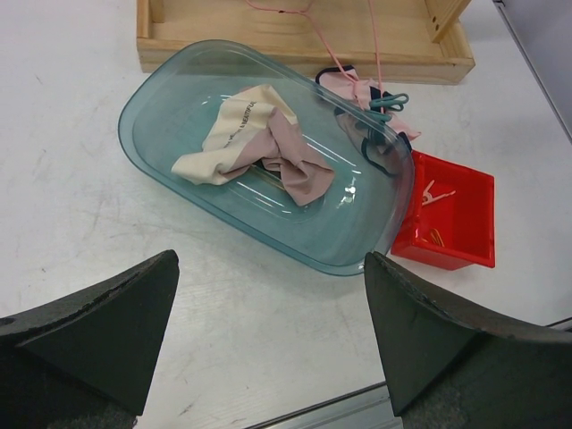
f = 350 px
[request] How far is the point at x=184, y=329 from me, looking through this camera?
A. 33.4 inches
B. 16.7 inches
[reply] B.
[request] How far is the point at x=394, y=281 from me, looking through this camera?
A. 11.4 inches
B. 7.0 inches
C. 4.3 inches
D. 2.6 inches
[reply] C.
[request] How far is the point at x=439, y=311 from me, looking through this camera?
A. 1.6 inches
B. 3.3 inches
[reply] B.
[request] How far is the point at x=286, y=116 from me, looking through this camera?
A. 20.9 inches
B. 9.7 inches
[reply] A.
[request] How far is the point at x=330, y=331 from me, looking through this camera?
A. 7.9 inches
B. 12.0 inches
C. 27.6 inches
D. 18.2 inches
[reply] D.
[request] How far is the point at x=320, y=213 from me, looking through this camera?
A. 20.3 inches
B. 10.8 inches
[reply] A.
